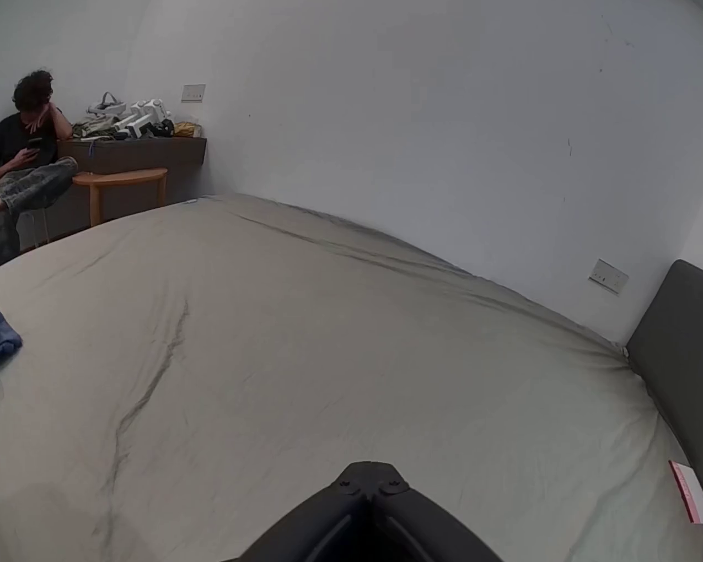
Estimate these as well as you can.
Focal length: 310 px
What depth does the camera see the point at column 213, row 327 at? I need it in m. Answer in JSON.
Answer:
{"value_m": 0.538}
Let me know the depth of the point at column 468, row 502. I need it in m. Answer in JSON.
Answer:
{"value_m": 0.324}
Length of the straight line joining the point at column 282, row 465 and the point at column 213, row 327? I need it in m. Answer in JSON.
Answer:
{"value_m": 0.303}
